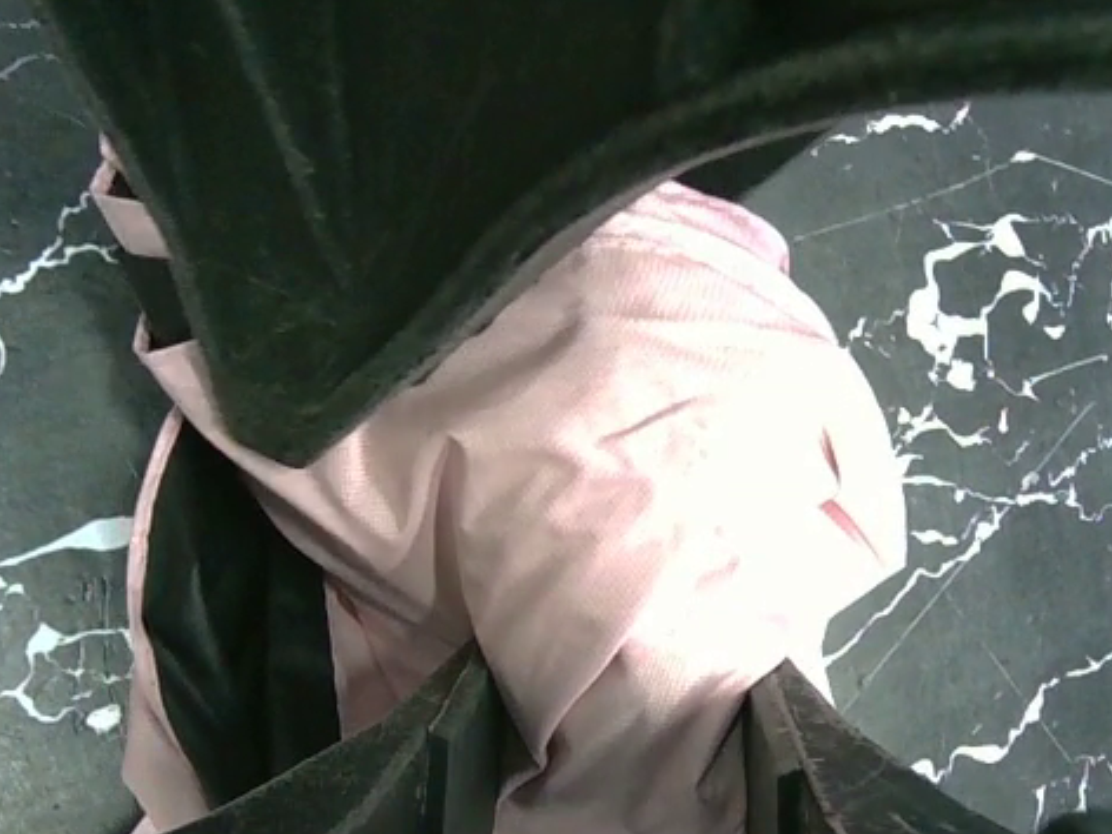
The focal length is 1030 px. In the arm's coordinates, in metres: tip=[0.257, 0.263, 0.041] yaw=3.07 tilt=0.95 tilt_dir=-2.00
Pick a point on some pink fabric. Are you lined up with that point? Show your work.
Pink fabric: at (639, 512)
Going straight down, the gripper lands at: (619, 666)
Error right in the picture ≈ -0.008 m
Error up in the picture ≈ 0.023 m
Picture right, in the arm's axes = (cos(yaw), sin(yaw)) = (cos(3.07), sin(3.07)) = (-0.997, 0.072)
Picture up, in the arm's axes = (-sin(yaw), cos(yaw)) = (-0.072, -0.997)
Move = error right * picture right + error up * picture up = -0.008 * (-0.997, 0.072) + 0.023 * (-0.072, -0.997) = (0.006, -0.024) m
New position = tip + move = (0.257, 0.263) + (0.006, -0.024) = (0.263, 0.239) m
Length of the move = sqrt(0.006^2 + (-0.024)^2) = 0.025 m
Lined up (within 0.02 m)? 0.025 >= 0.02, so no
